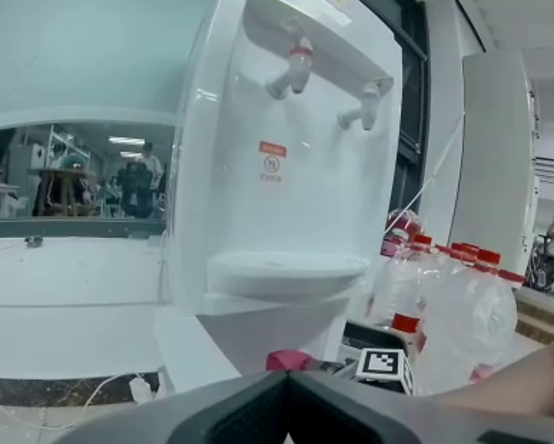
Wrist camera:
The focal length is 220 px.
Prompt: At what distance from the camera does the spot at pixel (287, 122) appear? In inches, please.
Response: 10.1

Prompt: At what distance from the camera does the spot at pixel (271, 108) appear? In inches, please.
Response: 9.7

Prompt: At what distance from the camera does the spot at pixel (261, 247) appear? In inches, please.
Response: 9.8

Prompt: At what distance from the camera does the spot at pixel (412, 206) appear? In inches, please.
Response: 55.3

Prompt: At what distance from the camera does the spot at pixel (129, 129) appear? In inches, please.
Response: 26.2

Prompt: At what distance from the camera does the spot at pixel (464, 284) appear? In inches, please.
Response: 19.4

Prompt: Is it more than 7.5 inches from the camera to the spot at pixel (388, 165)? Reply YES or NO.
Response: YES

